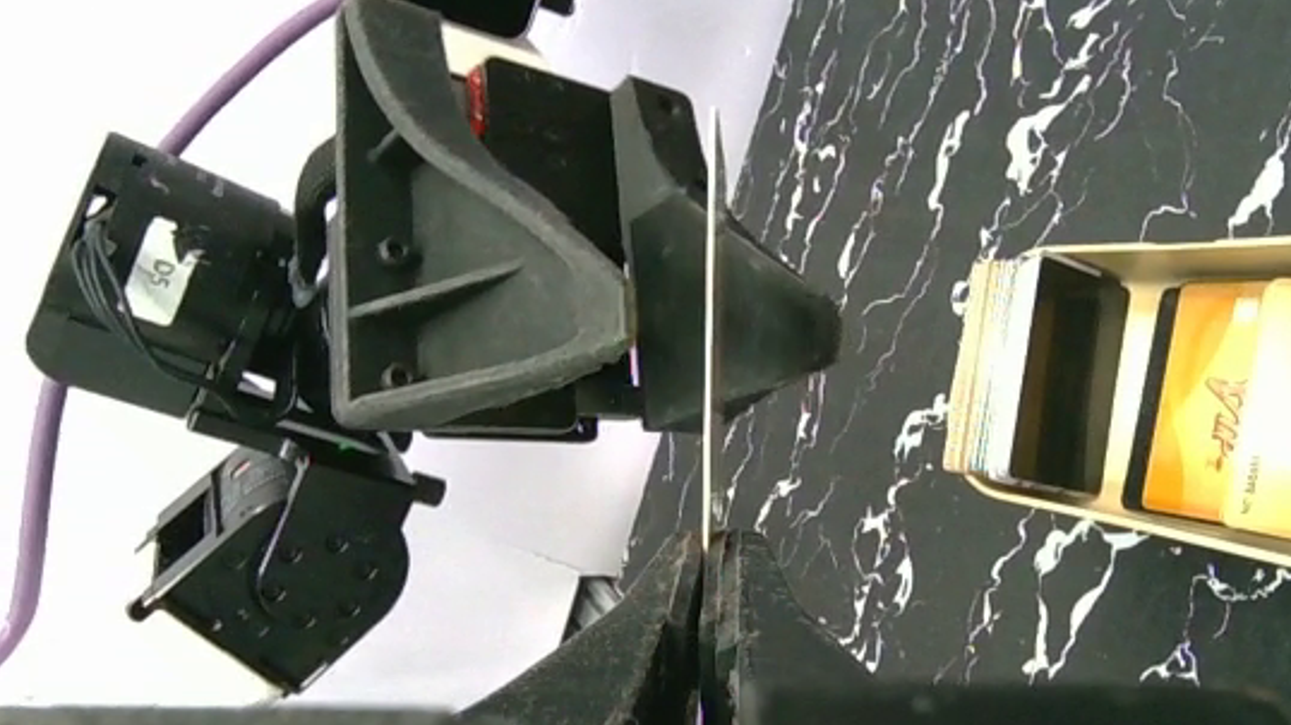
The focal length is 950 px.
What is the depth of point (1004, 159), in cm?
45.9
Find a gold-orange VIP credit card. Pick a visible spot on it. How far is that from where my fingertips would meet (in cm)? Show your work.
Where the fingertips would meet: pixel (708, 547), depth ~ 14.9 cm
Gold-orange VIP credit card: pixel (1208, 318), depth ~ 34.0 cm
Ahead = object depth - fingertip depth = 34.0 - 14.9 = 19.1 cm
Right of the fingertips ~ 17.0 cm
Down from the fingertips ~ -6.1 cm
Distance = sqrt(ahead**2 + right**2 + down**2) = sqrt(19.1**2 + 17.0**2 + (-6.1)**2) = 26.3 cm
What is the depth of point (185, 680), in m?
0.29
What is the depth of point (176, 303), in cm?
26.1
